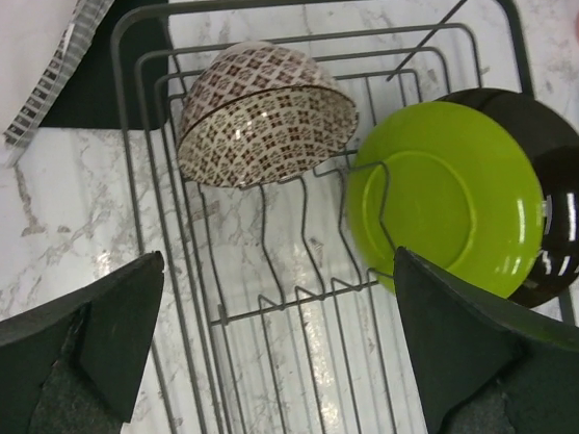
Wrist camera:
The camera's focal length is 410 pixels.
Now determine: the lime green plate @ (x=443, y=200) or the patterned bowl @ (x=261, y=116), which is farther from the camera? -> The patterned bowl is more distant.
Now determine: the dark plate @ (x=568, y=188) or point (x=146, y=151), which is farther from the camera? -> Point (x=146, y=151) is more distant.
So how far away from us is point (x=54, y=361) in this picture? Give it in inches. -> The camera is 3.1 in from point (x=54, y=361).
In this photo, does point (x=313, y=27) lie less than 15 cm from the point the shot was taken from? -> no
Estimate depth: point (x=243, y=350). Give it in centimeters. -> Somewhere near 33.2 cm.
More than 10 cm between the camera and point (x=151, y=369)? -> yes
